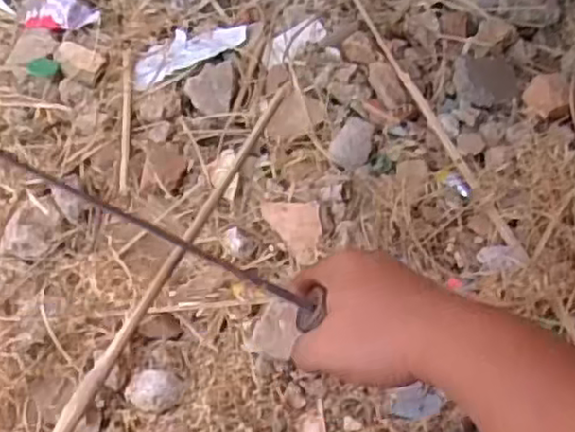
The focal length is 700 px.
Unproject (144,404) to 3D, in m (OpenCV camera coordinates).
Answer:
(-0.154, 0.203, 0.761)

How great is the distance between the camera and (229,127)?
3.192 feet

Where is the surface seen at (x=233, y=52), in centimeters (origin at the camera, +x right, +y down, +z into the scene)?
(-8.2, -24.7, 106.4)

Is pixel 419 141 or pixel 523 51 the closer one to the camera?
pixel 419 141

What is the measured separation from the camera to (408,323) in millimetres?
373

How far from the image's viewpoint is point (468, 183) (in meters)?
0.891

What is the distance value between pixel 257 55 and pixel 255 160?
0.193 m

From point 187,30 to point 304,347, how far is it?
80.9 cm

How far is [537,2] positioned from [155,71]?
23.50 inches

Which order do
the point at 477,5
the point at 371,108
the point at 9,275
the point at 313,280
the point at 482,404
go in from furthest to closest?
1. the point at 477,5
2. the point at 371,108
3. the point at 9,275
4. the point at 313,280
5. the point at 482,404

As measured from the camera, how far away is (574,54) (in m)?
1.065

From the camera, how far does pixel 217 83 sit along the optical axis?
1001 millimetres

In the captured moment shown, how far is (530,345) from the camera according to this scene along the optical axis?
0.329 metres

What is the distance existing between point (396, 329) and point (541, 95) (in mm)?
691

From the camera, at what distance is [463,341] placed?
347 mm

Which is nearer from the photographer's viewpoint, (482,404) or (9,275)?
(482,404)

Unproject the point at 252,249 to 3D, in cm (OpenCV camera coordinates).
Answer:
(-4.3, 4.2, 87.2)

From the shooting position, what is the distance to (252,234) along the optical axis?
87.7cm

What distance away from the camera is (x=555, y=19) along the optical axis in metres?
1.080

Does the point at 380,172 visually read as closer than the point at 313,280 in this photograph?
No

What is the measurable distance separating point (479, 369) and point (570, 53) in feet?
2.873

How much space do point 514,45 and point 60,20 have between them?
69.6 centimetres

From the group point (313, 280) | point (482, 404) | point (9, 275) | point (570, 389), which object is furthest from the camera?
point (9, 275)
